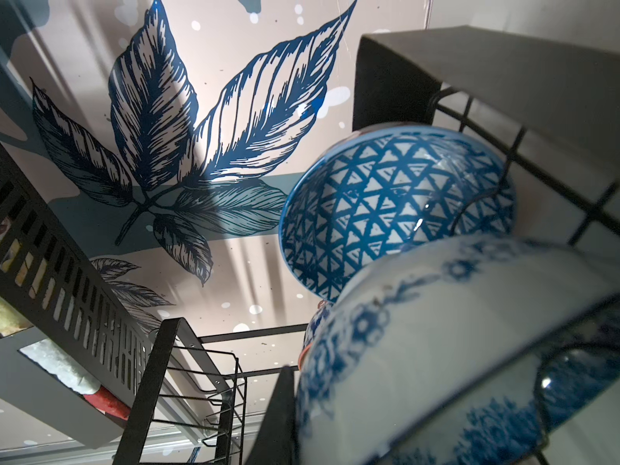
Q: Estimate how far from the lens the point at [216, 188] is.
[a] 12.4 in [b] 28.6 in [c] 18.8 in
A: a
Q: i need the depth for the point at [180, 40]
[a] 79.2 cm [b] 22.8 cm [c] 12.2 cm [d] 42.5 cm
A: b
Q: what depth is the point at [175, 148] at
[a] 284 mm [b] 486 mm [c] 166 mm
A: a
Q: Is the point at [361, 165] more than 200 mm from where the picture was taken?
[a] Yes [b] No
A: b
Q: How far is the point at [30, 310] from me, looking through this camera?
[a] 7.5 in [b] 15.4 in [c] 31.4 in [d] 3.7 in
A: a
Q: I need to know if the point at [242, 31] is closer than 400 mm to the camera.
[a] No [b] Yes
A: b
